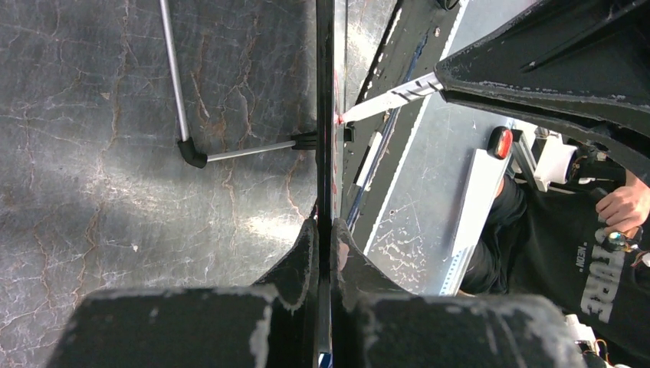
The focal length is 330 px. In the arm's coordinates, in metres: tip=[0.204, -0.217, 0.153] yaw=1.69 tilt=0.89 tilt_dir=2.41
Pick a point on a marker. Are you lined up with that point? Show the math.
Marker: pixel (423, 86)
Where the gripper would land, going straight down: (194, 162)
Offset right in the image ~ 0.063 m
Offset up in the image ~ 0.058 m
Image right, in the arm's axes = (cos(yaw), sin(yaw)) = (cos(1.69), sin(1.69)) = (-0.119, 0.993)
Image up, in the arm's axes = (-sin(yaw), cos(yaw)) = (-0.993, -0.119)
Move = offset right * image right + offset up * image up = 0.063 * (-0.119, 0.993) + 0.058 * (-0.993, -0.119) = (-0.065, 0.056) m
Target = tip + move = (0.204, -0.217) + (-0.065, 0.056) = (0.139, -0.161) m
Length of the move = sqrt((-0.065)**2 + 0.056**2) = 0.086 m
Lined up (within 0.02 m)? 0.086 >= 0.02, so no
